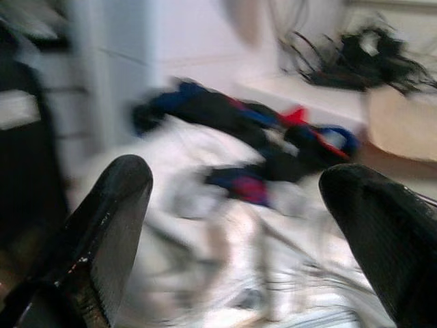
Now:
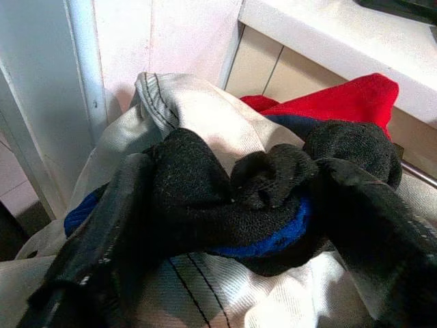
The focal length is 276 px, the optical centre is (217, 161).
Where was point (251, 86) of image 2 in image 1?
hidden
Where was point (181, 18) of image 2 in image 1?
hidden
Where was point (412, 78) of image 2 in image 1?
[324, 109]
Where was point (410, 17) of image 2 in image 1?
[341, 89]
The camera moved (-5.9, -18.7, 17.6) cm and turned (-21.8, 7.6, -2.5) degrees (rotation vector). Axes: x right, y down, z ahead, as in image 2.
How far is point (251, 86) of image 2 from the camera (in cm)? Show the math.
In image 1: hidden, so can't triangulate
Depth by eye ≈ 39.6 cm
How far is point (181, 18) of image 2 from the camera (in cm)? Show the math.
In image 1: hidden, so can't triangulate
Depth by eye ≈ 25.2 cm
